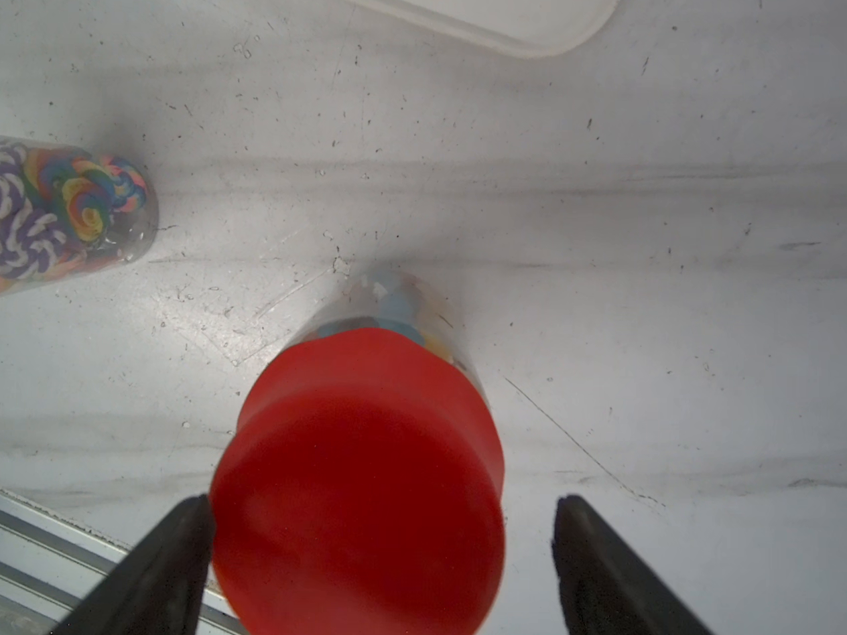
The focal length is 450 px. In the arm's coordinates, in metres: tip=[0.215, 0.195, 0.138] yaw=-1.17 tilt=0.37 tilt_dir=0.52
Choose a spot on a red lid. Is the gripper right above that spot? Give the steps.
Red lid: at (359, 489)
Where the gripper would land: (385, 520)
Gap right in the picture ~ -0.004 m
Gap up in the picture ~ 0.014 m
Picture right, in the arm's axes = (cos(yaw), sin(yaw)) = (cos(-1.17), sin(-1.17)) = (0.390, -0.921)
Picture up, in the arm's axes = (-sin(yaw), cos(yaw)) = (0.921, 0.390)
Move = gap right * picture right + gap up * picture up = -0.004 * (0.390, -0.921) + 0.014 * (0.921, 0.390) = (0.011, 0.009) m
New position = tip + move = (0.215, 0.195) + (0.011, 0.009) = (0.226, 0.204) m
Length of the move = sqrt(0.011**2 + 0.009**2) = 0.014 m
Lined up (within 0.02 m)? 0.014 < 0.02, so yes
